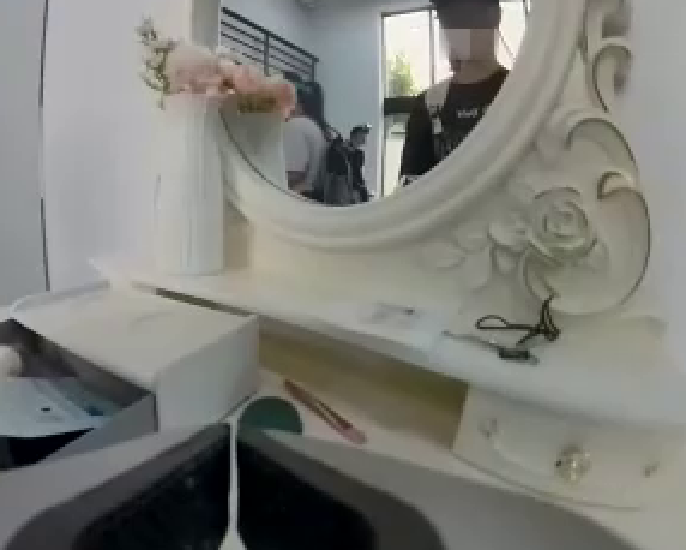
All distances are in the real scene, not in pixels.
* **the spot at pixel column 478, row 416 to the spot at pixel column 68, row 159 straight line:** 1.051 m
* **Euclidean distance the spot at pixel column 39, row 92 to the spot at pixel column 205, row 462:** 1.306 m
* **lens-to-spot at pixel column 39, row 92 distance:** 0.796 m
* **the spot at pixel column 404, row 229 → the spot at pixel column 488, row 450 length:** 0.220 m
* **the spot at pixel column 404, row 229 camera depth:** 0.387 m
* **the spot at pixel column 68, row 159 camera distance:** 0.759 m
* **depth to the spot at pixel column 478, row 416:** 0.280 m
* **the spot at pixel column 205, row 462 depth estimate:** 0.088 m
